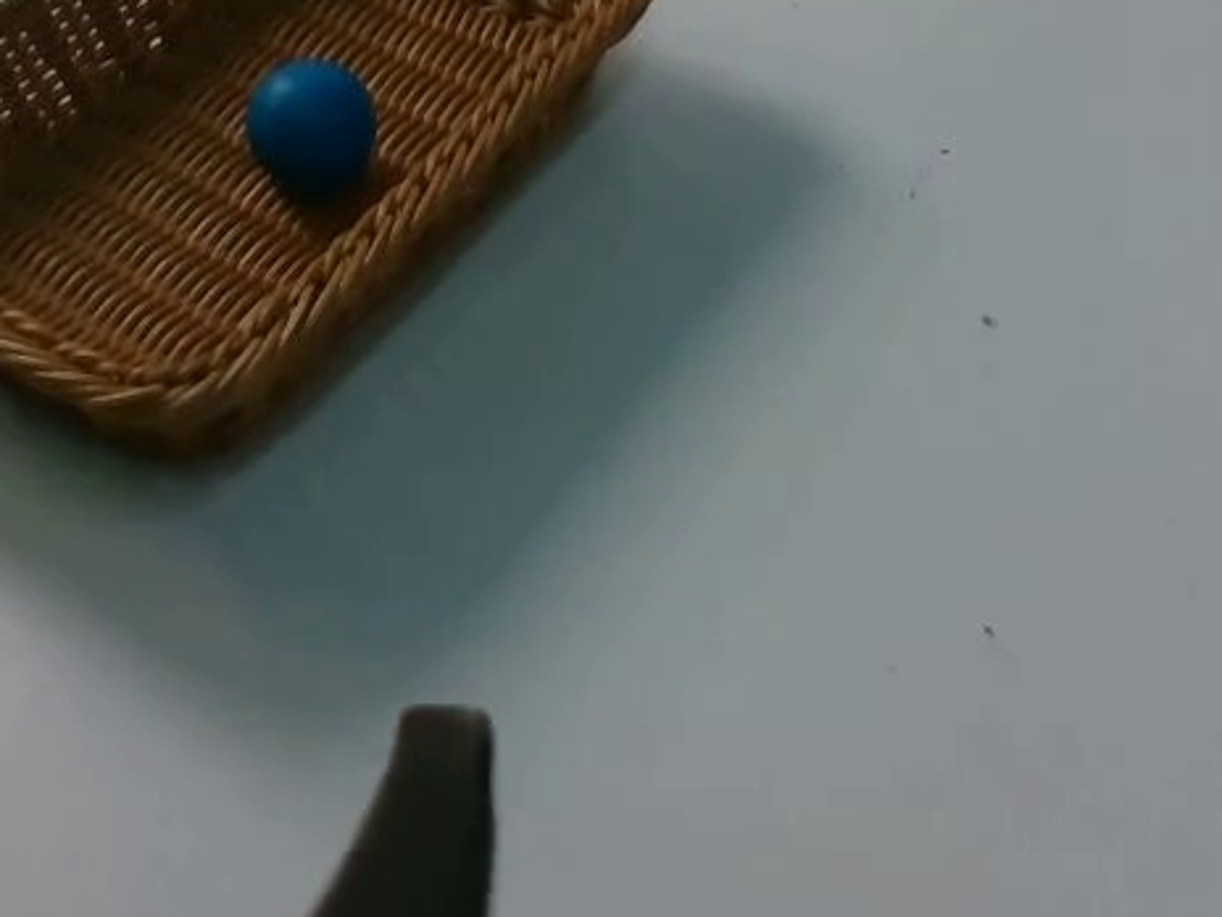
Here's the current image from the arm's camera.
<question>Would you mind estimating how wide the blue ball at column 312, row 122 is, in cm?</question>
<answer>4.2 cm.</answer>
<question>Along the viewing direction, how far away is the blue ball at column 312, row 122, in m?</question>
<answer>0.528 m.</answer>
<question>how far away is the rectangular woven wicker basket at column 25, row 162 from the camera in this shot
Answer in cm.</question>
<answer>57.1 cm.</answer>
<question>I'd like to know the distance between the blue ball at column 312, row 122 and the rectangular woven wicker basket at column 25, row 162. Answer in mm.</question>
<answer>113 mm.</answer>
